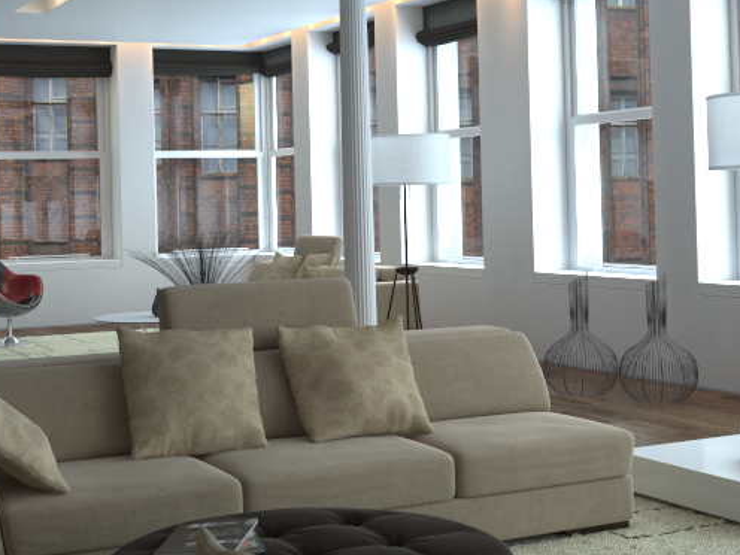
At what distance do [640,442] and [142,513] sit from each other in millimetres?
3396

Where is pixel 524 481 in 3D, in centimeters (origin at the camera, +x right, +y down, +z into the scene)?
(54, 71, 474)

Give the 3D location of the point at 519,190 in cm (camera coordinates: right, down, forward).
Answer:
(115, -67, 1021)

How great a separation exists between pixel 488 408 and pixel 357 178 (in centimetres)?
252

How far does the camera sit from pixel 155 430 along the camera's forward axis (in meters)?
4.51

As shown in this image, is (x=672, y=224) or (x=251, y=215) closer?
(x=672, y=224)

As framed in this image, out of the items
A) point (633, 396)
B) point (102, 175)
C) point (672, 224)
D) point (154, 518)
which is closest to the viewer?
point (154, 518)

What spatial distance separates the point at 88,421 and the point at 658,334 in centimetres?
443

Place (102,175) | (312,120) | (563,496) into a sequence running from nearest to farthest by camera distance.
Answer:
1. (563,496)
2. (312,120)
3. (102,175)

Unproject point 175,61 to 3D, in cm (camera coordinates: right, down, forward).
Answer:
(-218, -241, 1460)

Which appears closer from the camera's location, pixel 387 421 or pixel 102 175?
pixel 387 421

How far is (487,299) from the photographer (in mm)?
10700

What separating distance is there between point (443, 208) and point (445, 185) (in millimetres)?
203

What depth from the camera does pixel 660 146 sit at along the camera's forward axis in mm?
8761

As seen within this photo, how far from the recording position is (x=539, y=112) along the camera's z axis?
10.1 meters

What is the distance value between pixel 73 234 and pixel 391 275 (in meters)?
4.86

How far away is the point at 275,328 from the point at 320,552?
5.50 feet

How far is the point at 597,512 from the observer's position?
4.91 meters

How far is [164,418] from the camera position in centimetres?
453

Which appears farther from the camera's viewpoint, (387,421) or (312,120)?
(312,120)

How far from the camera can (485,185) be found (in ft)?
34.9

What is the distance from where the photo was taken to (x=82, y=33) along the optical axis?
13.0 metres

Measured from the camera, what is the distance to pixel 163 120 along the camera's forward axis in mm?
14691
